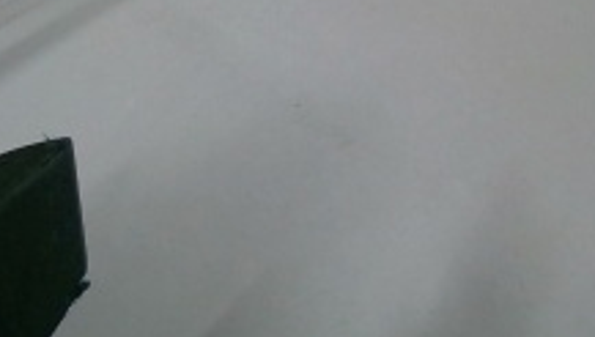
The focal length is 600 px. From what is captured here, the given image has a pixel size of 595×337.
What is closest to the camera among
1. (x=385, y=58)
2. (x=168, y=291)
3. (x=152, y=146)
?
(x=168, y=291)

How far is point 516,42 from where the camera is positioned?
0.633 ft

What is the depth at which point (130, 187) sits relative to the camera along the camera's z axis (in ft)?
0.487

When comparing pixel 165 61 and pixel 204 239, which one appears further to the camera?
pixel 165 61

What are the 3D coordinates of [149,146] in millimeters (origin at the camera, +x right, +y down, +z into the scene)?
(-38, -6, 156)

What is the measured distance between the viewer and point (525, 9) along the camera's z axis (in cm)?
20.4

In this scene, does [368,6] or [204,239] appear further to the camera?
[368,6]

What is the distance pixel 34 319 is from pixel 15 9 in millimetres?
134

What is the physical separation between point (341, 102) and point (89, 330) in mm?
88

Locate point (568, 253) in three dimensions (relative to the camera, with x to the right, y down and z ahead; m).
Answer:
(0.068, 0.021, 0.149)

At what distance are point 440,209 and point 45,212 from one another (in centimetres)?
10.2

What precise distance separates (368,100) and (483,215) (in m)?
0.046

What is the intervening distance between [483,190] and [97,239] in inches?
3.84

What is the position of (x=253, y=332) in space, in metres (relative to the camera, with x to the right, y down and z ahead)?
(-0.009, 0.035, 0.131)

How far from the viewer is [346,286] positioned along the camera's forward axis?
0.455 feet

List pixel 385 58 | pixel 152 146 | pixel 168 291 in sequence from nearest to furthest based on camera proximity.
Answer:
pixel 168 291 < pixel 152 146 < pixel 385 58

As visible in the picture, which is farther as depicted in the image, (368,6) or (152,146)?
(368,6)

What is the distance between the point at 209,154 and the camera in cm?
15.6

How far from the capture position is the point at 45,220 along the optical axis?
0.077m

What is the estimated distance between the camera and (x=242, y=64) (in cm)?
17.5

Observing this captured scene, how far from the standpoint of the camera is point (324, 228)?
14.7cm

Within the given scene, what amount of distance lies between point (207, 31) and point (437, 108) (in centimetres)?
7.4

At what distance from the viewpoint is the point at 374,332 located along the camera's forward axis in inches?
5.24
